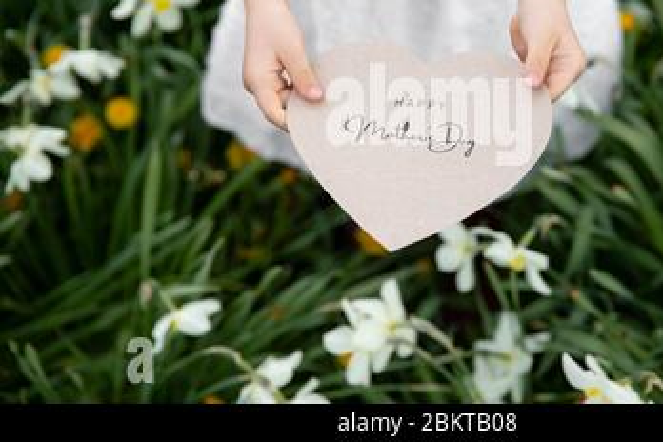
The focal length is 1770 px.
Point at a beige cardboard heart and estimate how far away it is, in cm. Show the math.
Location: (418, 136)
Edge pixels: (294, 141), (549, 130)
Size in the image = √((549 - 294)² + (141 - 130)²) = 255 px
Physical size ≈ 16.5 cm
Distance = focal length × physical size / size in the image = 1770 × 16.5 / 255 = 114.5 cm
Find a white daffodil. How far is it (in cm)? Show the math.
Location: (372, 334)
Edge pixels: (345, 380), (399, 292)
Size in the image = √((399 - 345)² + (380 - 292)²) = 103 px
Physical size ≈ 8.1 cm
Distance = focal length × physical size / size in the image = 1770 × 8.1 / 103 = 139.2 cm
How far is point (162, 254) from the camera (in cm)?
155.0
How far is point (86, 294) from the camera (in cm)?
156.0
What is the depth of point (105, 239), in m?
1.627
